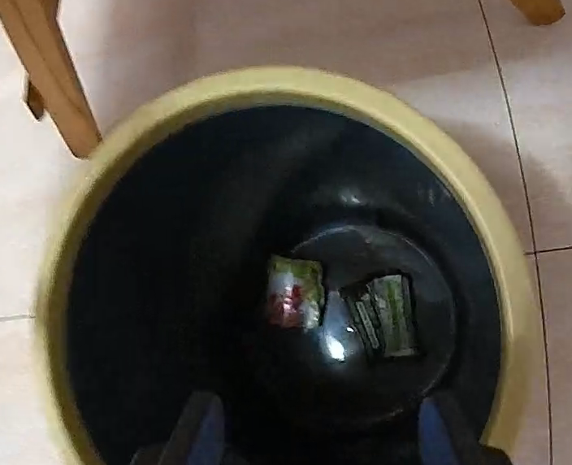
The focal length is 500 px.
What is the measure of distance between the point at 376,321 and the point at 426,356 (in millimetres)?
52

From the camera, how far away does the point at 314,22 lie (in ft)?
1.562

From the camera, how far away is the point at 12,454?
1.816ft

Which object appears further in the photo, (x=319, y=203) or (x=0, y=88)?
(x=0, y=88)

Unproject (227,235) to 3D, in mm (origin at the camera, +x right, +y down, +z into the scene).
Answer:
(-41, 2, 354)

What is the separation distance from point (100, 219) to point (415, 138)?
0.163m

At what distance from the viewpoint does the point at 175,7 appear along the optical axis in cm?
54.2

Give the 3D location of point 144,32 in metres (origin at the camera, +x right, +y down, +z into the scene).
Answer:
(-0.174, -0.243, 0.553)

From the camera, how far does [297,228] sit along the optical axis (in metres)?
0.414

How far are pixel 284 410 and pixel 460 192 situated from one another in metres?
0.302

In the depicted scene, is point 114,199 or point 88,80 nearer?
point 114,199

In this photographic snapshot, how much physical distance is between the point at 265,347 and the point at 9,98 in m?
0.533

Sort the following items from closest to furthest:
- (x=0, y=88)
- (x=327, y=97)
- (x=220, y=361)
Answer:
(x=327, y=97) → (x=220, y=361) → (x=0, y=88)

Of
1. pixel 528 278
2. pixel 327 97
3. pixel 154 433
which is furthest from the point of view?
pixel 154 433

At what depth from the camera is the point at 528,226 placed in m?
0.381

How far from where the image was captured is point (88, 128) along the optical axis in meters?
0.478

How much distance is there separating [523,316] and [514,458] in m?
0.279

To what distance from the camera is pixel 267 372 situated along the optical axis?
16.72 inches

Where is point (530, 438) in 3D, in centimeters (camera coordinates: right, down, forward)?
(20.6, 17.2, 35.7)

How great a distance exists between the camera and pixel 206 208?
0.312m

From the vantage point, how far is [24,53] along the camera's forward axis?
31.8 centimetres

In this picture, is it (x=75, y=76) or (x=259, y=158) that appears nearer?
(x=259, y=158)

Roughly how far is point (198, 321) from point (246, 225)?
78mm
